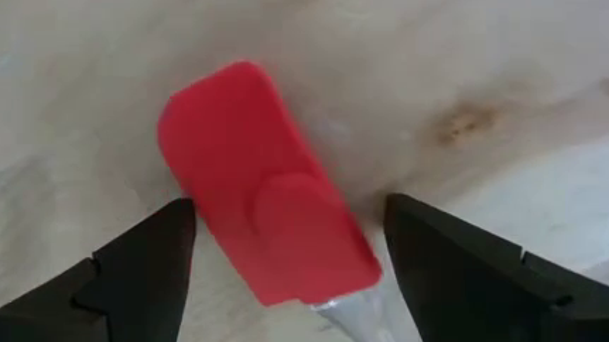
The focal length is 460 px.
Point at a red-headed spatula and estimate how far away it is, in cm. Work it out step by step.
Pixel: (266, 205)
Edges: (238, 272), (345, 206)
Size in the image = √((345 - 238)² + (272 - 206)²) = 126 px
Real size ≈ 3.0 cm
Depth = focal length · real size / size in the image = 460 · 3.0 / 126 = 11.0 cm
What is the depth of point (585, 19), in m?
0.097
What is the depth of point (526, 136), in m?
0.106
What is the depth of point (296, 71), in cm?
10.5
